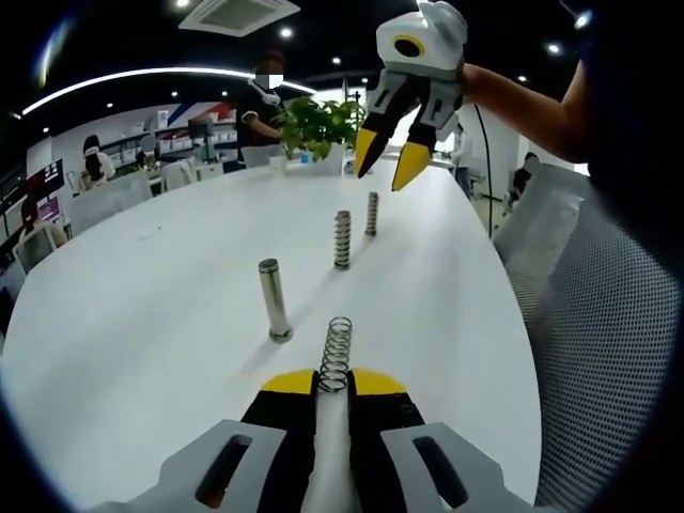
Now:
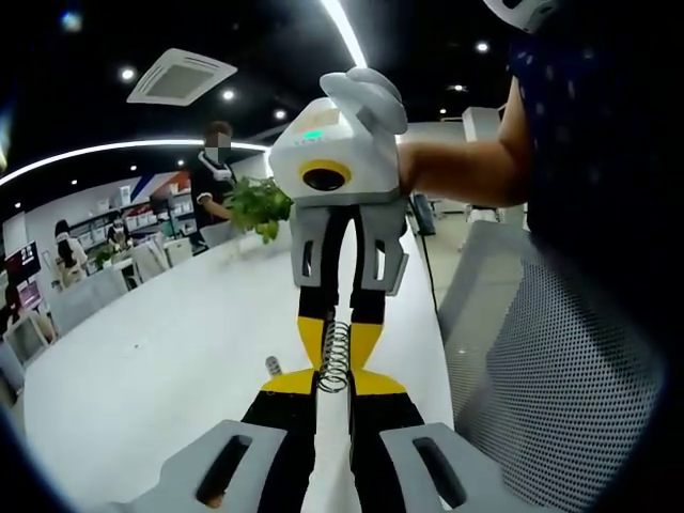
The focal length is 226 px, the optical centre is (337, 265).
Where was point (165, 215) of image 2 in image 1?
[201, 140]
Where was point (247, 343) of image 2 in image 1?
[294, 227]
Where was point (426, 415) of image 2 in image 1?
[499, 317]
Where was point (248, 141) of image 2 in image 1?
[298, 82]
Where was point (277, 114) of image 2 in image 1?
[333, 60]
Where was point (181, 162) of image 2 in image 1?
[224, 93]
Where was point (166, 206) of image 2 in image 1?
[204, 131]
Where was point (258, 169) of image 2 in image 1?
hidden
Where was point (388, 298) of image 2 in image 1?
[444, 221]
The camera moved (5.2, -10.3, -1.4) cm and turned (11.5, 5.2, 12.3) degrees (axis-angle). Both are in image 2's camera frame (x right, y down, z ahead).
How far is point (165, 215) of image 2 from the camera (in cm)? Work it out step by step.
Same point in image 1: (201, 140)
Lens distortion: too large to triangulate
Depth by eye ≈ 305.3 cm
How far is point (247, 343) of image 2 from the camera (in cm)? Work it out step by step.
Same point in image 1: (294, 227)
Lens distortion: too large to triangulate
Depth by eye ≈ 33.9 cm
